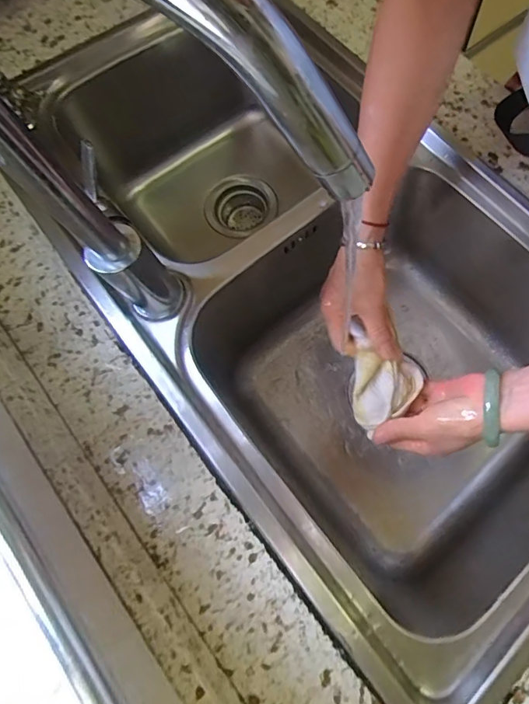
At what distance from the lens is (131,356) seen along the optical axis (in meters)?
0.449

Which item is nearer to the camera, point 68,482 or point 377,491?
point 68,482

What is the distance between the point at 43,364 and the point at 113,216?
148mm

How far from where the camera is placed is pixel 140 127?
65.8 centimetres

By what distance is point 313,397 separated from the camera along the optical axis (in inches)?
24.40

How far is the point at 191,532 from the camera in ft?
1.334

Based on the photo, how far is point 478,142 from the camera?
46.0 centimetres

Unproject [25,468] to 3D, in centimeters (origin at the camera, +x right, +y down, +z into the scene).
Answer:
(-16.0, 7.4, 37.5)

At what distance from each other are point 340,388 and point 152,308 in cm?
28.2

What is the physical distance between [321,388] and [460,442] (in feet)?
0.795

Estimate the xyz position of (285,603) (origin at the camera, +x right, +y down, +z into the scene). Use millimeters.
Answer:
(22, 182, 384)

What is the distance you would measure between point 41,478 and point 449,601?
0.409 m

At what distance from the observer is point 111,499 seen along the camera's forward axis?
0.417 metres

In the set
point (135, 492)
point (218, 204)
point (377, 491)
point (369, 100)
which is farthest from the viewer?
point (218, 204)

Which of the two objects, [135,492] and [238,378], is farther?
[238,378]

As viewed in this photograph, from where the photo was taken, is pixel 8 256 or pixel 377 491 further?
pixel 377 491

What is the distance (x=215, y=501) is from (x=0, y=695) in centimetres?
15.8

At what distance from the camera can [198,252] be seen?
2.894 ft

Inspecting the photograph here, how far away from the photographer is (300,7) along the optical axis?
54.0 centimetres

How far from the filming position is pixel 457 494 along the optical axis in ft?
1.820

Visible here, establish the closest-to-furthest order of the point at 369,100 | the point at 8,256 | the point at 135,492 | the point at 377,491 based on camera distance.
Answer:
the point at 369,100 → the point at 135,492 → the point at 8,256 → the point at 377,491

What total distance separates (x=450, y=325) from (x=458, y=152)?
0.801 ft

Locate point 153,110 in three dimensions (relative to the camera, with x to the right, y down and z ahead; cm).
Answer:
(-15.1, -34.3, 64.2)
